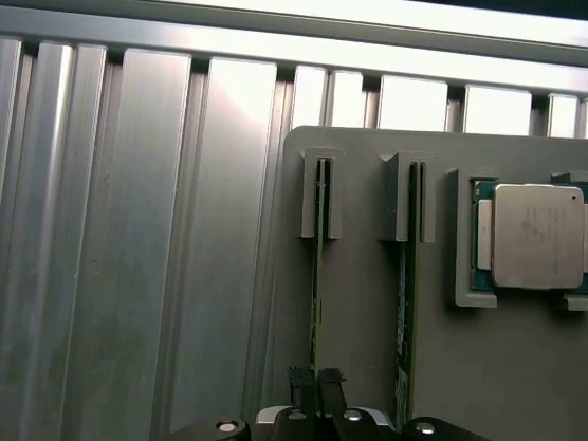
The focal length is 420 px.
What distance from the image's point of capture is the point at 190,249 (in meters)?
0.19

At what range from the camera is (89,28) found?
0.19 m

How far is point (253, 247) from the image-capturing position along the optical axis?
18.9 cm

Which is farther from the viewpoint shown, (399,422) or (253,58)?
(253,58)

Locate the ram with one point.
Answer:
(319,269)

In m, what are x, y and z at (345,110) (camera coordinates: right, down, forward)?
(0.024, -0.051, 0.193)

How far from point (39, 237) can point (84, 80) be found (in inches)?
2.95

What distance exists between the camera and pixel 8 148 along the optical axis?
0.19 meters

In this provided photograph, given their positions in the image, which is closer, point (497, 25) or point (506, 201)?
point (506, 201)

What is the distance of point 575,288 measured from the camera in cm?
16.9

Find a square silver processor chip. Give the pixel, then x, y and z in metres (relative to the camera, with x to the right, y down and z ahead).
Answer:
[533, 235], at (0.098, 0.006, 0.168)

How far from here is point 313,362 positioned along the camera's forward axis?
16.7cm

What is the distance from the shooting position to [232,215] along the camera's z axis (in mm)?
190

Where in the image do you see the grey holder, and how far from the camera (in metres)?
(366,322), 0.179 metres

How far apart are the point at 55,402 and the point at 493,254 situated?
20.1 cm

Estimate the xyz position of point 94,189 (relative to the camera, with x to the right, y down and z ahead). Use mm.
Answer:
(-91, -14, 190)

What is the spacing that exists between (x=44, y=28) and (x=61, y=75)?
0.02m

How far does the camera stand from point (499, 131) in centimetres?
19.2

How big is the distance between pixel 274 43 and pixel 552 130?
13.6 centimetres
